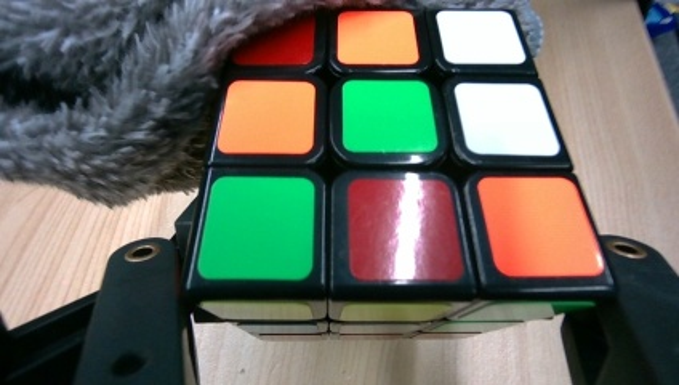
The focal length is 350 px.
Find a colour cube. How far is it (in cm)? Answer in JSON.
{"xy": [394, 223], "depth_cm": 6.2}
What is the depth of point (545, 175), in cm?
6.7
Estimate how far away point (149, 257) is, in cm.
7.3
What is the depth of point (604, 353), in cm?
6.3
